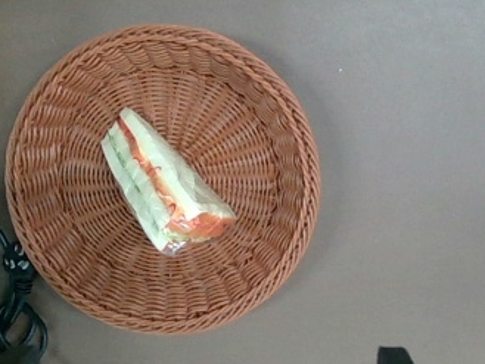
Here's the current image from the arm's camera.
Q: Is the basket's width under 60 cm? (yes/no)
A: Yes
